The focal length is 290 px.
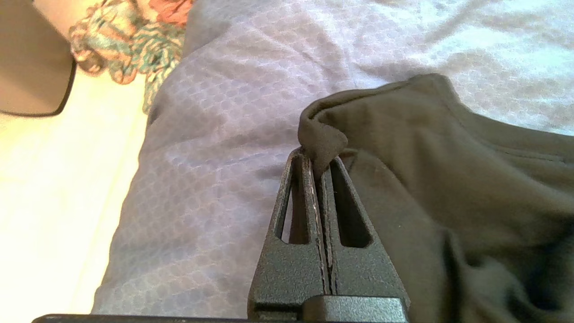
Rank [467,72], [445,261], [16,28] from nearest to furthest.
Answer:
[445,261], [467,72], [16,28]

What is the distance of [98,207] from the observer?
0.77 m

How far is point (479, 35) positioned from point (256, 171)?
189 millimetres

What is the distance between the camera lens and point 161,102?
192 millimetres

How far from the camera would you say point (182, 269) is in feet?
0.50

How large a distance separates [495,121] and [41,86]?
0.97 m

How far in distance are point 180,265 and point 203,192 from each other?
0.04 metres

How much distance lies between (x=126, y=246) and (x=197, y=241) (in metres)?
0.05

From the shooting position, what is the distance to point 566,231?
142 mm

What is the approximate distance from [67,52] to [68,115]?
17.5 cm

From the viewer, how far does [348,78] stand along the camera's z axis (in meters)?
0.18

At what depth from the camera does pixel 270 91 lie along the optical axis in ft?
0.58

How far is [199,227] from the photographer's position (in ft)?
0.51

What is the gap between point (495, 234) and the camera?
0.487 feet

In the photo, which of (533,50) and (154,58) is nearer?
(533,50)

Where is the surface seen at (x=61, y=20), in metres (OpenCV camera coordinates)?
(-0.622, -0.403, 0.804)

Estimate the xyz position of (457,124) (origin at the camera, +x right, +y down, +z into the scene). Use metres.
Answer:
(0.098, -0.024, 0.165)

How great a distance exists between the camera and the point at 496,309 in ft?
0.43

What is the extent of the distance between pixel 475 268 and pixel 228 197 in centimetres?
12.8

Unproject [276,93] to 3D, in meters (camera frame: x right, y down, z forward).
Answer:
(-0.006, -0.044, 0.178)

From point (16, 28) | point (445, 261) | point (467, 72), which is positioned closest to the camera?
point (445, 261)

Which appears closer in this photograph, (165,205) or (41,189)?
(165,205)

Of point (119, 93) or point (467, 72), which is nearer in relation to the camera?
point (467, 72)
